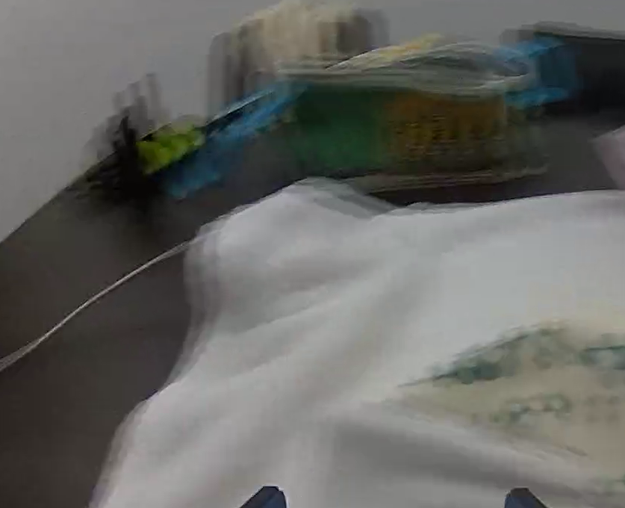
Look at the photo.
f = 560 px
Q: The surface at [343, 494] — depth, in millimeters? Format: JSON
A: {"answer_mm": 222}
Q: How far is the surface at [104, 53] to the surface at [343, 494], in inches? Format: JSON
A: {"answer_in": 104.9}
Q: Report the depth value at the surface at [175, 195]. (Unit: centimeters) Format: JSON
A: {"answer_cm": 70.8}
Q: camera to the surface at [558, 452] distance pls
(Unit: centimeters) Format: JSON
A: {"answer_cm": 22.5}
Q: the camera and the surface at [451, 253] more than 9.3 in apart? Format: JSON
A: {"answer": true}
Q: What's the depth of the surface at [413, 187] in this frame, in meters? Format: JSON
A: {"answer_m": 0.625}
